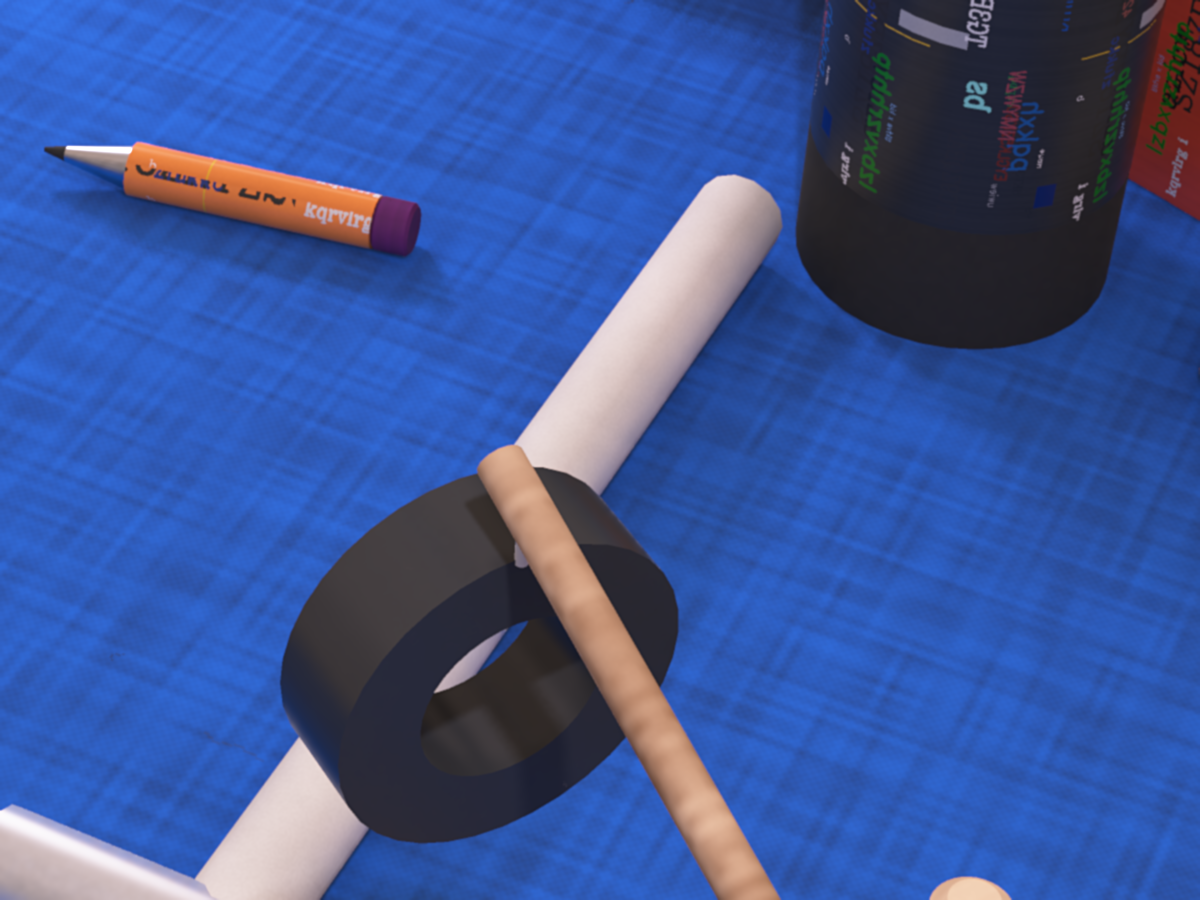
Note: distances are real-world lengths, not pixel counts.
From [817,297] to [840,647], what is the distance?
0.437 ft

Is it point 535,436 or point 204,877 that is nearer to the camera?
point 204,877

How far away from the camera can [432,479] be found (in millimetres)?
861

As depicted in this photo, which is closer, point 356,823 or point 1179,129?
point 356,823

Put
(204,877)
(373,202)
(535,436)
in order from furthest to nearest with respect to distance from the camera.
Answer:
(373,202) → (535,436) → (204,877)

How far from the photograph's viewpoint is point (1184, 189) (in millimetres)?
958

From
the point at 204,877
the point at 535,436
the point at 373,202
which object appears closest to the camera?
the point at 204,877

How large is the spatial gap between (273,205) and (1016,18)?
0.701 feet

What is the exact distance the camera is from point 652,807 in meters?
0.784

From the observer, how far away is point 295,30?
100.0 cm

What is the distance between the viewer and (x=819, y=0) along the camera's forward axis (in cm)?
102.9

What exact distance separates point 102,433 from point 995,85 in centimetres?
24.5

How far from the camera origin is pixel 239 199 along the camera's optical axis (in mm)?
923

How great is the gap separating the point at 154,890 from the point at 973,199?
29.4 centimetres

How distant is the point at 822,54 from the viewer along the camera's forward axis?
894 millimetres

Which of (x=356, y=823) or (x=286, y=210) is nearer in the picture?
(x=356, y=823)

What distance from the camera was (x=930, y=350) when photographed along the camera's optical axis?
0.911m

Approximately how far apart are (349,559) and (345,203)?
42.6 cm

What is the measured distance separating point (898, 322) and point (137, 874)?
0.288m

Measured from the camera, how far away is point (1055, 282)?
2.967 feet

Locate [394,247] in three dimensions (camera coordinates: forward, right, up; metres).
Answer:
(0.919, -0.056, 0.055)

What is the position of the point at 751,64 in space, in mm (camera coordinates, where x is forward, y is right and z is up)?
(1002, 45, 115)

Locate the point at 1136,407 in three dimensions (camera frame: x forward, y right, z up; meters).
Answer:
(0.899, 0.143, 0.011)
